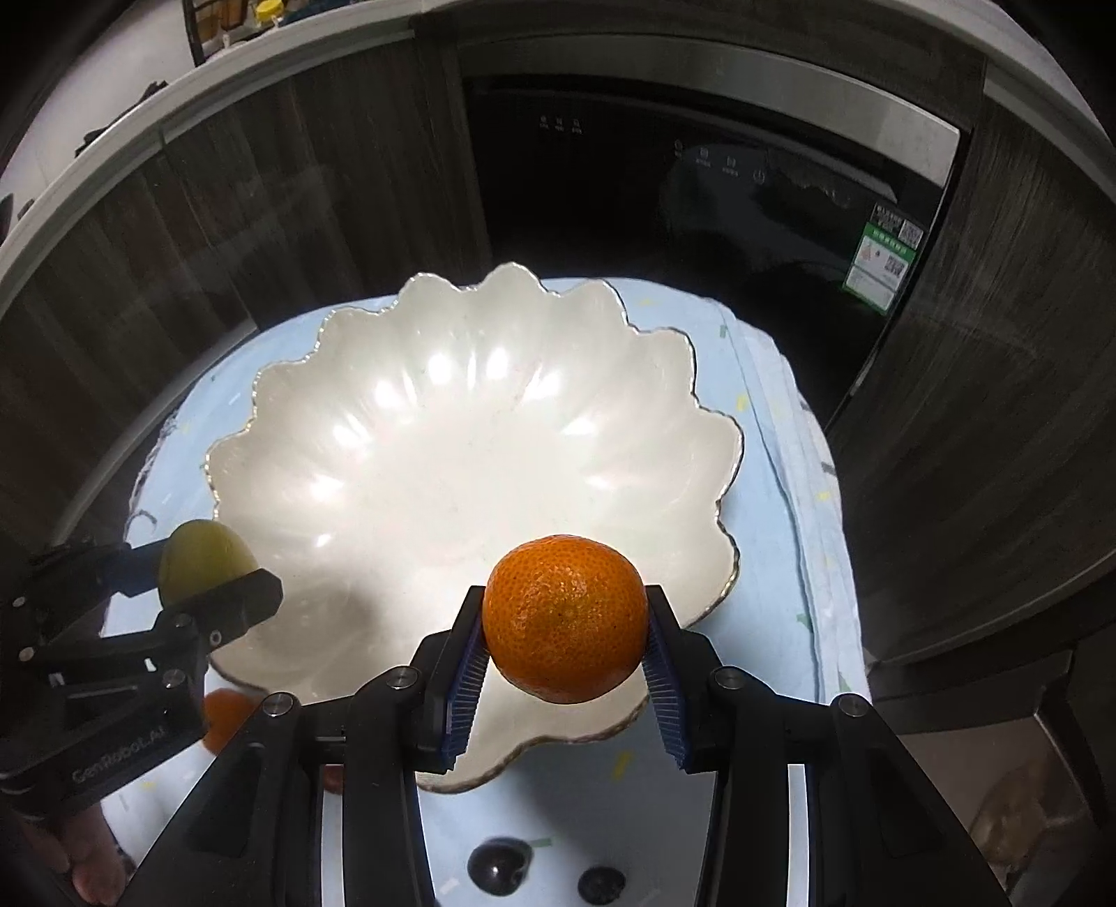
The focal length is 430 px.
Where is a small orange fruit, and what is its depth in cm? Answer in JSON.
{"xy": [563, 615], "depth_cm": 9.3}
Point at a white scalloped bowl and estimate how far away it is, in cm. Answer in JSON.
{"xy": [451, 426], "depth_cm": 26.6}
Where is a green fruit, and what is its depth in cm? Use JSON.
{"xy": [203, 555], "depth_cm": 10.7}
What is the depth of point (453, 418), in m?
0.27
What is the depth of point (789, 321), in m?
0.34
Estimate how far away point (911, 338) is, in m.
0.24
